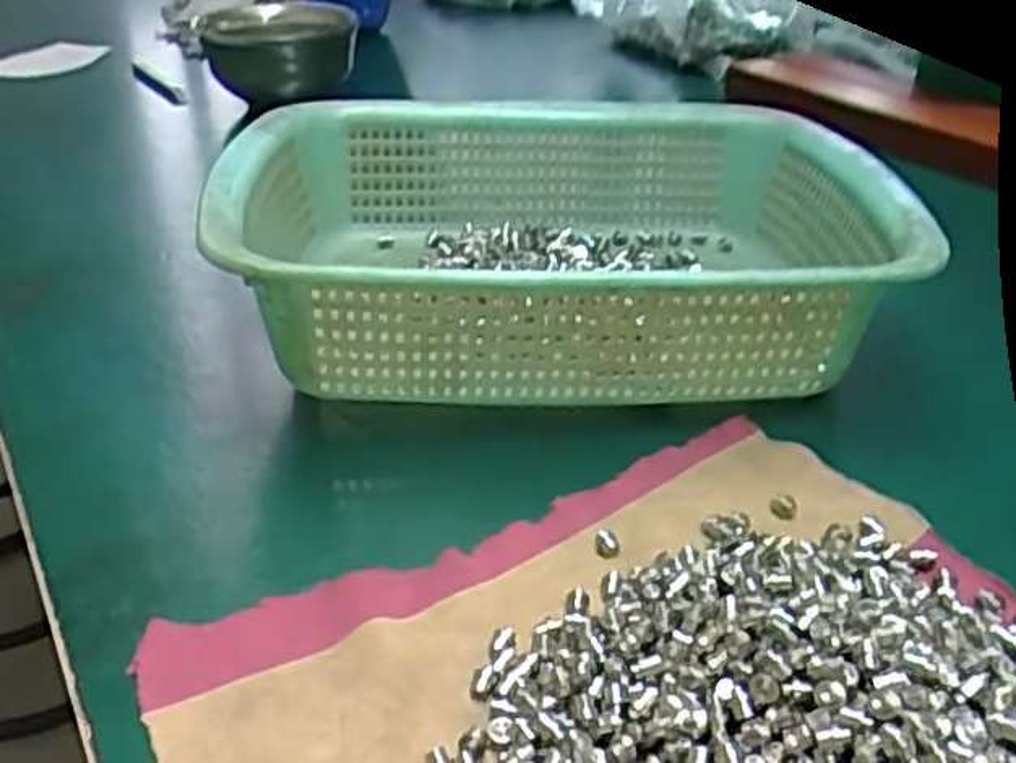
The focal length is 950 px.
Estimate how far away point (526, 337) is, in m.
0.402
